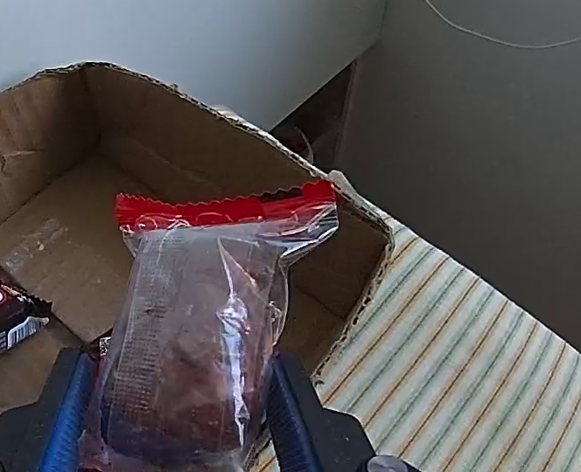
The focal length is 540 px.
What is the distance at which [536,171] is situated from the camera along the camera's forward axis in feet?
1.781

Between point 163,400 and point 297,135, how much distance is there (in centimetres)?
56.1

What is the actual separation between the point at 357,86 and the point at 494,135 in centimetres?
18.2

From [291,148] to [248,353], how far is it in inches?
21.60

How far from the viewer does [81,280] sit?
215 mm

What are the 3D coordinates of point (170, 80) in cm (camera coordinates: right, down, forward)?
(-7.2, -9.7, 32.0)

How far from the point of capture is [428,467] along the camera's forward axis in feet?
0.626

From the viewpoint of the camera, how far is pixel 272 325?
98 millimetres

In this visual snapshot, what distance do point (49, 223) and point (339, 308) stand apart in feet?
0.442

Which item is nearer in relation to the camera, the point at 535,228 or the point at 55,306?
the point at 55,306

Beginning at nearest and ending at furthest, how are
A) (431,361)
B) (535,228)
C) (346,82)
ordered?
1. (431,361)
2. (535,228)
3. (346,82)

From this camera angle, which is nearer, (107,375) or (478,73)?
(107,375)

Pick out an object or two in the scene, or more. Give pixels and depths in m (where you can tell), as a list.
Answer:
- striped tablecloth (563,421): 0.205 m
- clear red-topped pastry bag (195,341)

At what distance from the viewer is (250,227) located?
0.341 feet

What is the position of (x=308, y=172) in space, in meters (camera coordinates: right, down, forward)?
(0.007, -0.022, 0.188)

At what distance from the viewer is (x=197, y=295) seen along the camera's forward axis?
93 mm

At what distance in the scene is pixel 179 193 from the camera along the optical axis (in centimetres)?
24.0

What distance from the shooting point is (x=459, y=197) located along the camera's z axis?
0.636 metres
